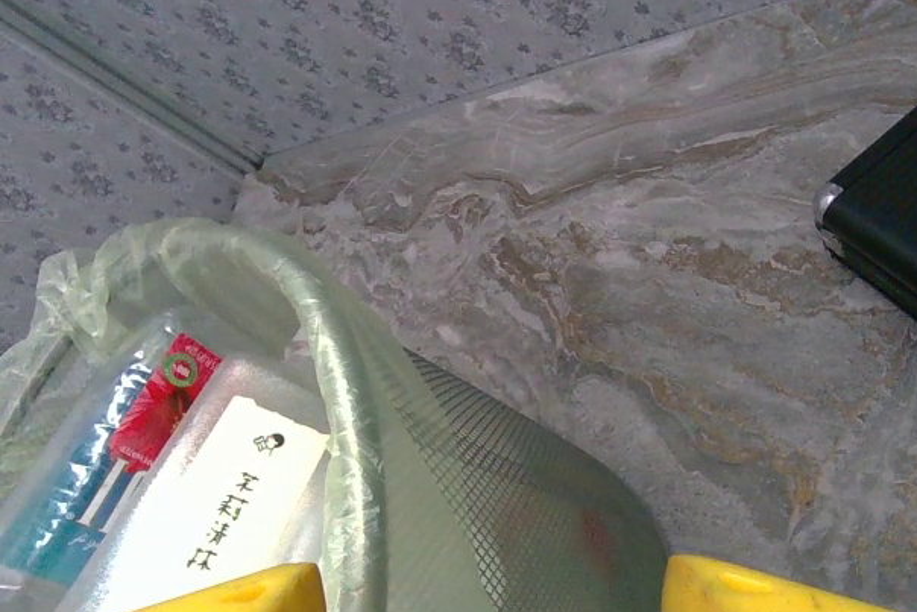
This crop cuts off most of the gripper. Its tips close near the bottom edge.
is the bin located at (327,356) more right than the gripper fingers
No.

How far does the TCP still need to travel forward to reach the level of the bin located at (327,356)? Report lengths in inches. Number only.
2.5

